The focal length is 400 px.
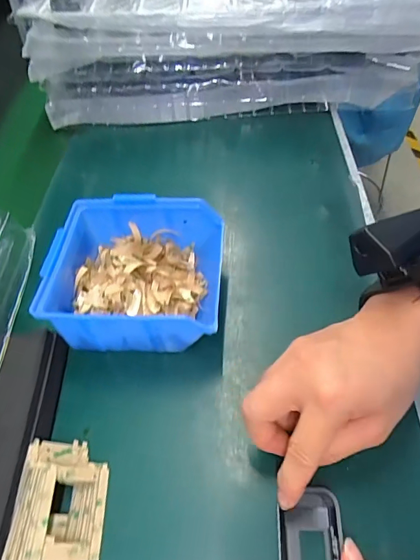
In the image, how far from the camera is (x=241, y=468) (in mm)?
284

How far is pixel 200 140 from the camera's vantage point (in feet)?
1.83

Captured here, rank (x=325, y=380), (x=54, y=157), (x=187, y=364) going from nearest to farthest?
(x=325, y=380) < (x=187, y=364) < (x=54, y=157)

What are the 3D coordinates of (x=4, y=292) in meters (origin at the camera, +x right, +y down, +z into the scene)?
(-0.169, 0.010, 0.338)

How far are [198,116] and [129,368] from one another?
0.38 meters

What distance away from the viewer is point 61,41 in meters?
0.46

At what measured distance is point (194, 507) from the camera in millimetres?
273

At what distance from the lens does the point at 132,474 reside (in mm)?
285

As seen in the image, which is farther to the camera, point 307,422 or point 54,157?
point 54,157

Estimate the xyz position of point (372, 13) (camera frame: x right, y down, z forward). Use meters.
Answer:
(0.190, -0.313, 0.449)

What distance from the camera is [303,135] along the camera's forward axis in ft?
1.84

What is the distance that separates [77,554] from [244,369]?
6.26 inches

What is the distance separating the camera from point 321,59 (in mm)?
505

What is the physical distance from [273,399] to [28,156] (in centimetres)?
51.4

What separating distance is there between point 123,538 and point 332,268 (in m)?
0.28

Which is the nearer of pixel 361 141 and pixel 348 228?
pixel 348 228

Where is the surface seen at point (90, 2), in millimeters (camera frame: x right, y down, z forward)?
(-132, -308, 443)

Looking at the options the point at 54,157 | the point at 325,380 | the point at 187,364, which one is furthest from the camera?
the point at 54,157

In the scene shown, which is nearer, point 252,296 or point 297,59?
point 252,296

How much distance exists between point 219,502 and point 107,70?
0.48m

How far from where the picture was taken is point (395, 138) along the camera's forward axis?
119.5 cm

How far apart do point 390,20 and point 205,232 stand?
0.35m

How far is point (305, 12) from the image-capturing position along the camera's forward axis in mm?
461
